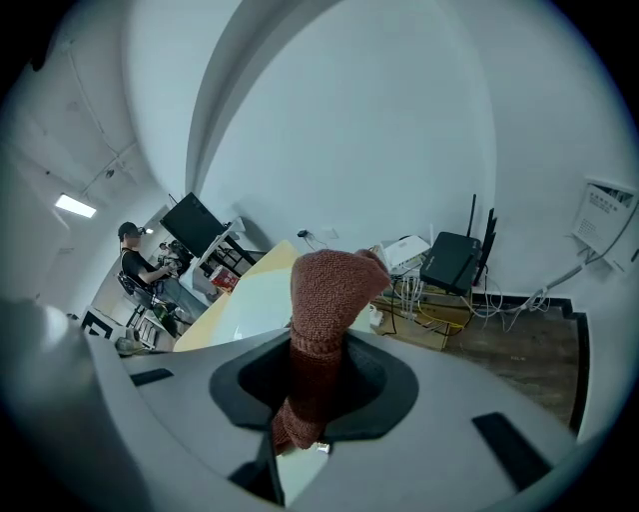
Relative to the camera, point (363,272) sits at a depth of 3.2in.
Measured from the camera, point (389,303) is 25.3in away.
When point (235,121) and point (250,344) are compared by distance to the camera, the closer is point (250,344).
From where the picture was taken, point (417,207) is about 21.9in away.
